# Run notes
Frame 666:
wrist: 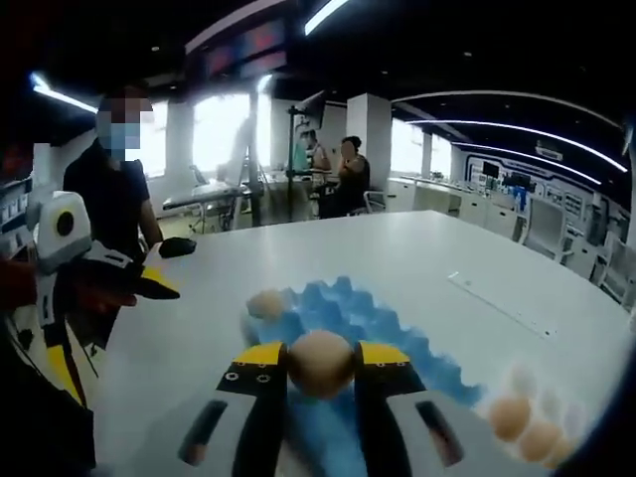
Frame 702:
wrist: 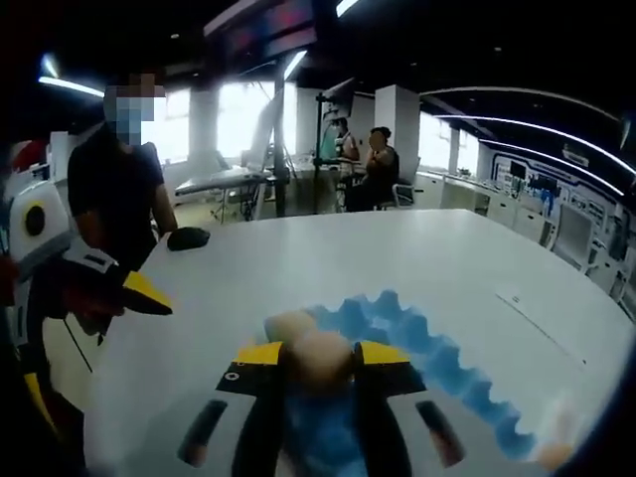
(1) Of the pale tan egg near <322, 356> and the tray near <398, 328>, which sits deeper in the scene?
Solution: The tray.
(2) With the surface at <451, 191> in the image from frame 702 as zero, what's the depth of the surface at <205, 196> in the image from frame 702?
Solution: By about 111.3 cm.
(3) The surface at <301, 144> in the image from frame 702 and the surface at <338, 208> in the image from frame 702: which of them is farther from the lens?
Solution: That would be the surface at <301, 144> in the image from frame 702.
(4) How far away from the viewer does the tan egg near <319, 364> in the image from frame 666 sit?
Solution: Around 9.7 cm.
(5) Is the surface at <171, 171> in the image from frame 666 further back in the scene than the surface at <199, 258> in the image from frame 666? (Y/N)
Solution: Y
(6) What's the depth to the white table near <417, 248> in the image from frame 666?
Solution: Depth: 48.7 cm.
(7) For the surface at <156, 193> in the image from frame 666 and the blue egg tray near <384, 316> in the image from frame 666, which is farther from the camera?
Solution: The surface at <156, 193> in the image from frame 666 is further away.
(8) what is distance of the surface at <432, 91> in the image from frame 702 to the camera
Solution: Its depth is about 309.6 cm.
